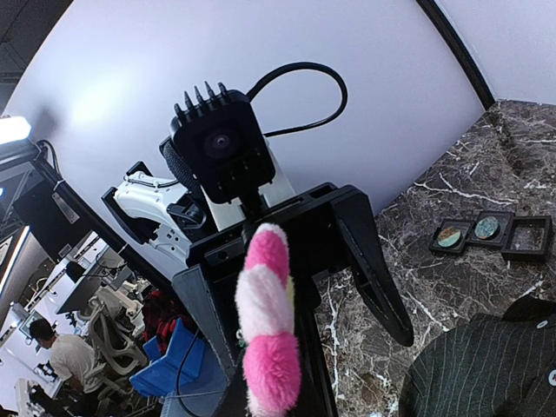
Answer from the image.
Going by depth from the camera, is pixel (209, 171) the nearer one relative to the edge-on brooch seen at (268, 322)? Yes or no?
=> No.
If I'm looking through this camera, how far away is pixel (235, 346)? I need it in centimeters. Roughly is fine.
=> 12 cm.
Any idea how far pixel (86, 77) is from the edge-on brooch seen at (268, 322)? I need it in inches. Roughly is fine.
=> 30 in.
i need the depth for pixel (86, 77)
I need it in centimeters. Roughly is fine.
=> 58 cm.
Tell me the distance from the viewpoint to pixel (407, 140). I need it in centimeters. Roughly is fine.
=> 64 cm.
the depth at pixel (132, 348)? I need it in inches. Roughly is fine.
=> 86 in.
